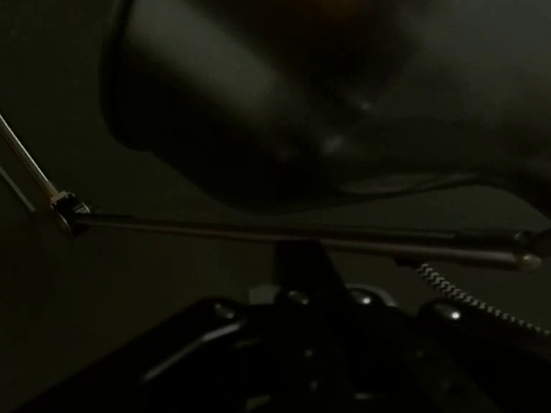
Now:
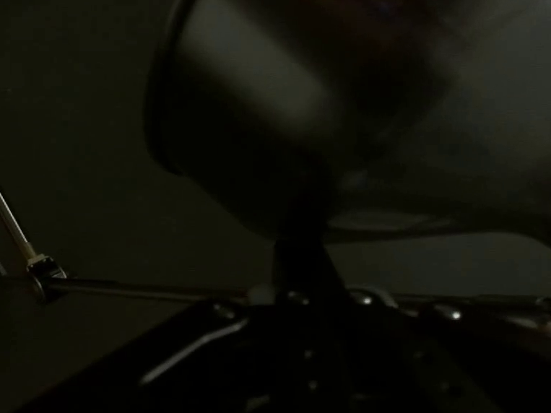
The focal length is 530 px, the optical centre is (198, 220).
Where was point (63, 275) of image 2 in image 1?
[86, 209]
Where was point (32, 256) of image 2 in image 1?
[54, 194]
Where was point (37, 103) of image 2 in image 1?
[40, 40]
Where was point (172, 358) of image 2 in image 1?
on the gripper
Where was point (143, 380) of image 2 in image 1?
on the gripper
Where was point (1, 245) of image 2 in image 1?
[27, 186]
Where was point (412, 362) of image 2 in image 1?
on the gripper
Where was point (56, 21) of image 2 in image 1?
out of view
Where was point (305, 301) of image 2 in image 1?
on the gripper
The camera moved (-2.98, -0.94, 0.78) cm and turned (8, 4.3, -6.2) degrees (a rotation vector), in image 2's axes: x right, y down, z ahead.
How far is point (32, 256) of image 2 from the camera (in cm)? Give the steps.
Same point in image 1: (54, 194)
Lens distortion: small
With the camera's turn undone = (54, 194) rotated by (-8, -4.3, 6.2) degrees = (10, 250)
Parallax in x = 10 - 32 = -22 px
Pixels from centre = 10 - 198 = -188 px
Depth = (focal length · move right - pixels from centre · move ahead) / parallax = (530 · (-2.98) - (-188) · 0.78) / (-22) = (-1579.4 - (-146.64)) / (-22) = -1432.76 / (-22) = 65.1 cm
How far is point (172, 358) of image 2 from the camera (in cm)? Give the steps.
Same point in image 1: it moves with the camera, so can't triangulate
Estimated depth ≈ 10.2 cm
